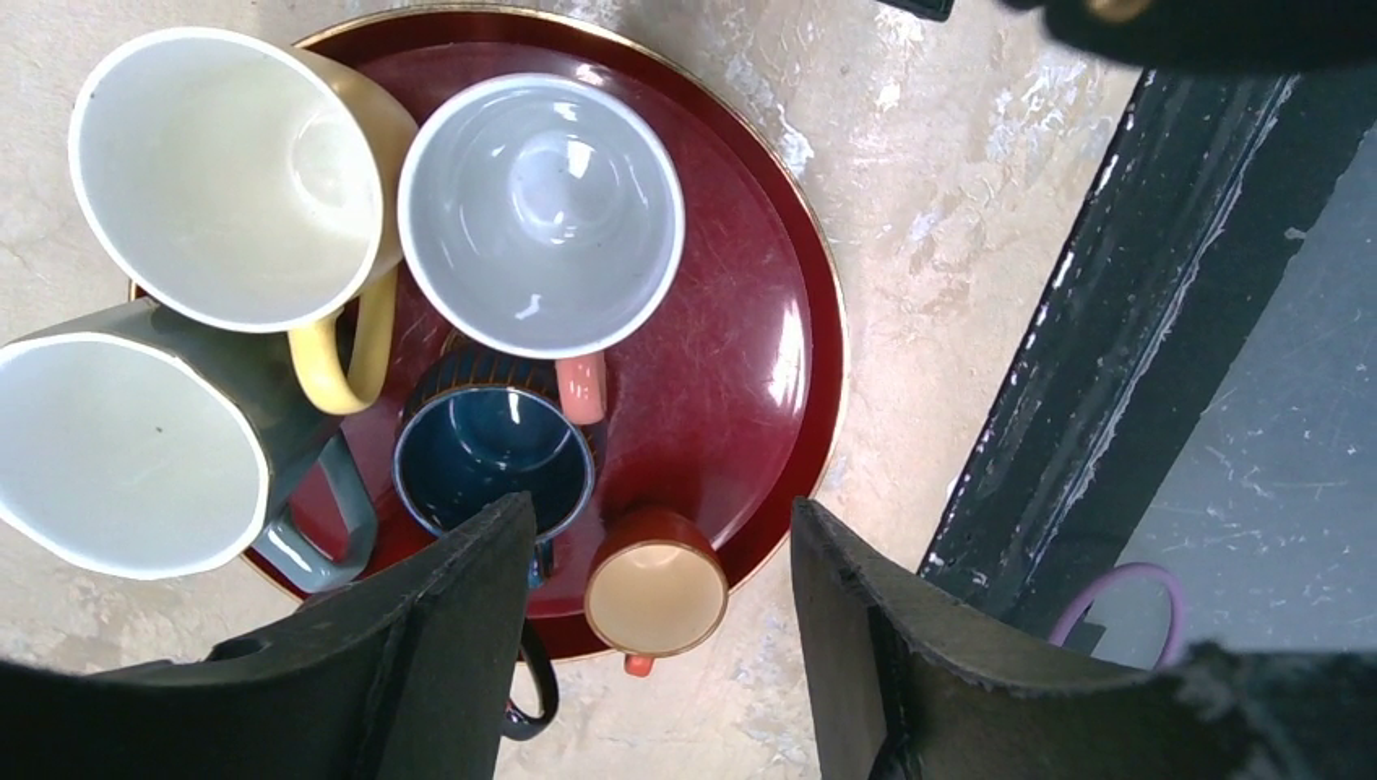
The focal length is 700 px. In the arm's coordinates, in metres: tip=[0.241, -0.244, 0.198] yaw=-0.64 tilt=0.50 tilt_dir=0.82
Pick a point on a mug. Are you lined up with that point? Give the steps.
Mug: at (543, 199)
Going straight down, the gripper lands at: (655, 312)
Error right in the picture ≈ -0.045 m
Error up in the picture ≈ 0.051 m
Picture right, in the arm's axes = (cos(yaw), sin(yaw)) = (cos(-0.64), sin(-0.64)) = (0.802, -0.597)
Picture up, in the arm's axes = (-sin(yaw), cos(yaw)) = (0.597, 0.802)
Move = error right × picture right + error up × picture up = -0.045 × (0.802, -0.597) + 0.051 × (0.597, 0.802) = (-0.006, 0.068) m
New position = tip + move = (0.241, -0.244) + (-0.006, 0.068) = (0.235, -0.176) m
Length of the move = √((-0.006)² + 0.068²) = 0.068 m
Lined up (within 0.02 m)? 0.068 ≥ 0.02, so no
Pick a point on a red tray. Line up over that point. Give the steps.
Red tray: at (729, 372)
Going straight down, the gripper lands at: (655, 312)
Error right in the picture ≈ 0.035 m
Error up in the picture ≈ -0.030 m
Picture right, in the arm's axes = (cos(yaw), sin(yaw)) = (cos(-0.64), sin(-0.64)) = (0.802, -0.597)
Picture up, in the arm's axes = (-sin(yaw), cos(yaw)) = (0.597, 0.802)
Move = error right × picture right + error up × picture up = 0.035 × (0.802, -0.597) + (-0.030) × (0.597, 0.802) = (0.010, -0.045) m
New position = tip + move = (0.241, -0.244) + (0.010, -0.045) = (0.251, -0.289) m
Length of the move = √(0.010² + (-0.045)²) = 0.046 m
Lined up before moving (within 0.02 m)? 0.046 ≥ 0.02, so no
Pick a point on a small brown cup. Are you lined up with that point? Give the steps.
Small brown cup: at (656, 580)
Going straight down, the gripper lands at: (655, 312)
Error right in the picture ≈ -0.002 m
Error up in the picture ≈ -0.110 m
Picture right, in the arm's axes = (cos(yaw), sin(yaw)) = (cos(-0.64), sin(-0.64)) = (0.802, -0.597)
Picture up, in the arm's axes = (-sin(yaw), cos(yaw)) = (0.597, 0.802)
Move = error right × picture right + error up × picture up = -0.002 × (0.802, -0.597) + (-0.110) × (0.597, 0.802) = (-0.067, -0.087) m
New position = tip + move = (0.241, -0.244) + (-0.067, -0.087) = (0.174, -0.331) m
Length of the move = √((-0.067)² + (-0.087)²) = 0.110 m
Lined up (within 0.02 m)? 0.110 ≥ 0.02, so no
